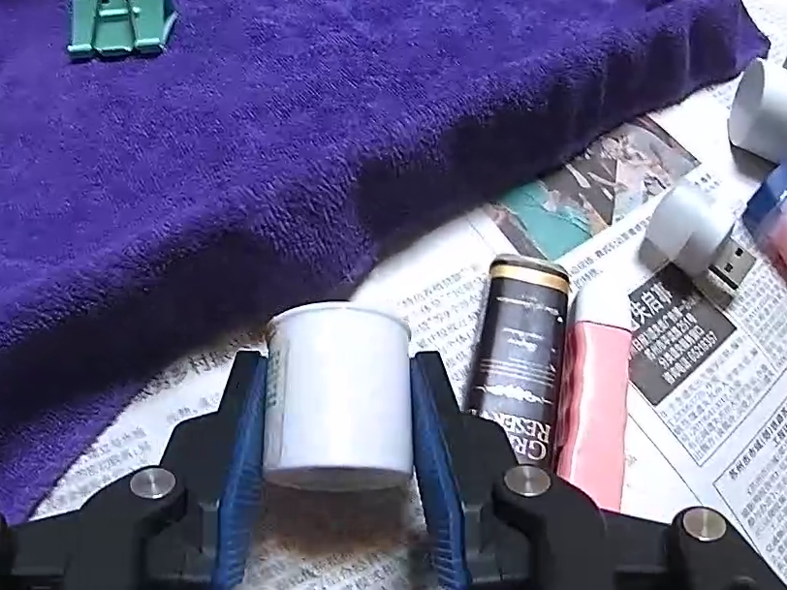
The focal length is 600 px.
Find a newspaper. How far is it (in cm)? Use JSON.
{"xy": [780, 419], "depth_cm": 12.7}
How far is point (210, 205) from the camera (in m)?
0.129
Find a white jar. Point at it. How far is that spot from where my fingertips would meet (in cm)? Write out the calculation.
Where the fingertips would meet: at (334, 375), depth ≈ 13.1 cm
White jar: at (336, 399), depth ≈ 10.0 cm
Forward = object depth − fingertip depth = 10.0 − 13.1 = -3.1 cm
Right of the fingertips ≈ 0.0 cm
Down from the fingertips ≈ -0.4 cm
Total distance = √(forward² + right² + down²) = √((-3.1)² + 0.0² + (-0.4)²) = 3.1 cm
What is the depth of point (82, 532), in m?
0.065
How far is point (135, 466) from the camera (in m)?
0.127
